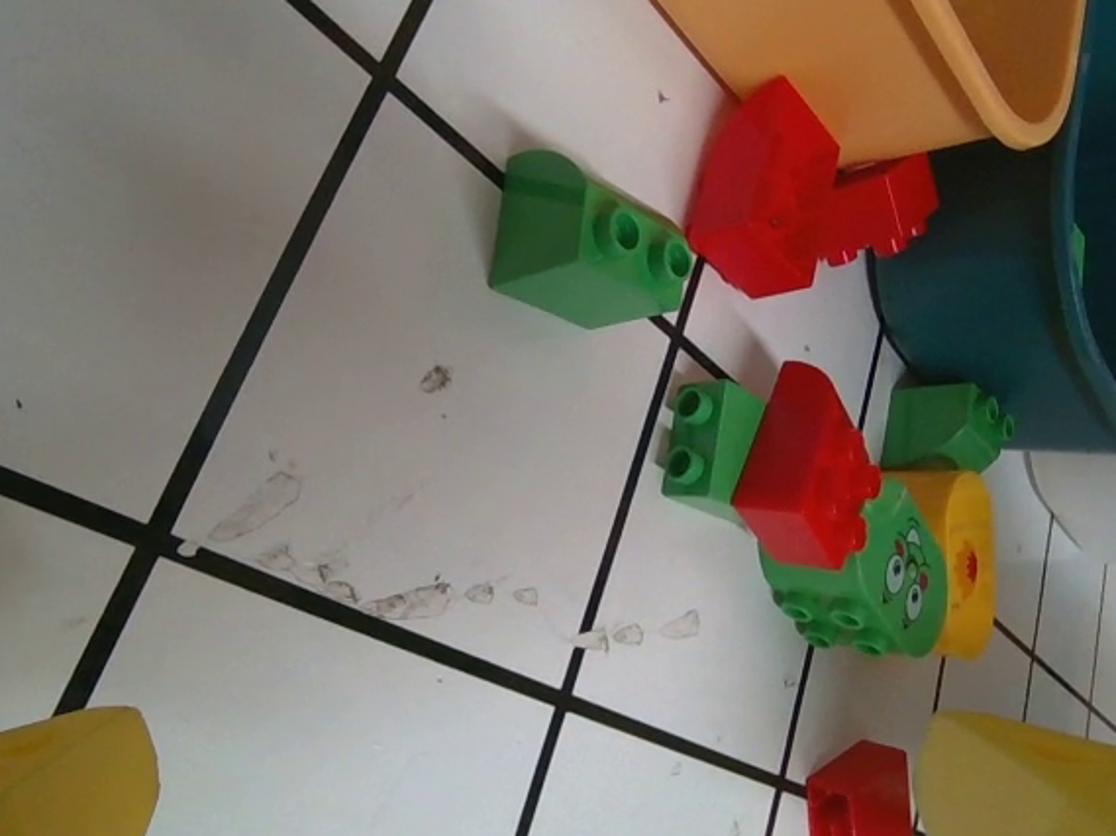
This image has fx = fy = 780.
[request] If the gripper were lined up over the lone green brick located at x=587, y=242 but meant to reach the red wedge, which way should it shift in the image, right or left?
a: right
b: left
[reply] a
[request] If the arms must not cross, with one working from the image's left and the other from its right, which object goes to the right arm, the lone green brick located at x=587, y=242 or the red wedge?
a: the red wedge
b: the lone green brick
[reply] a
